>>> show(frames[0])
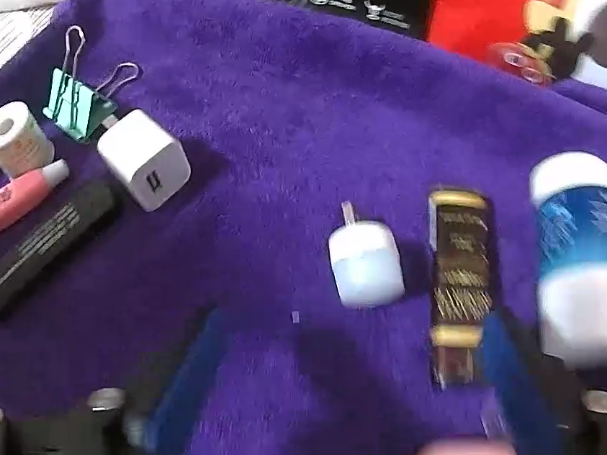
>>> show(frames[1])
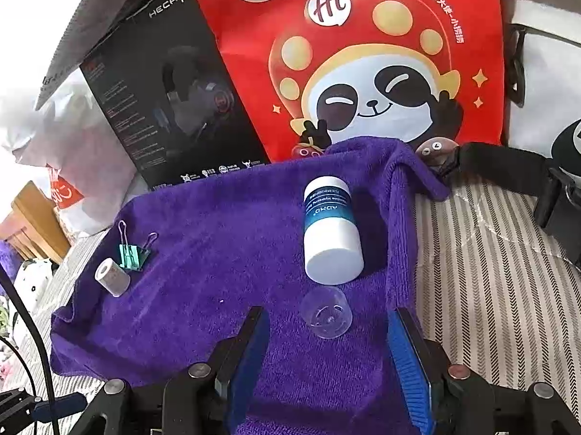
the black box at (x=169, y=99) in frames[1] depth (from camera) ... 26.0 cm
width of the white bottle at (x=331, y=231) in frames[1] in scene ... 3.4 cm
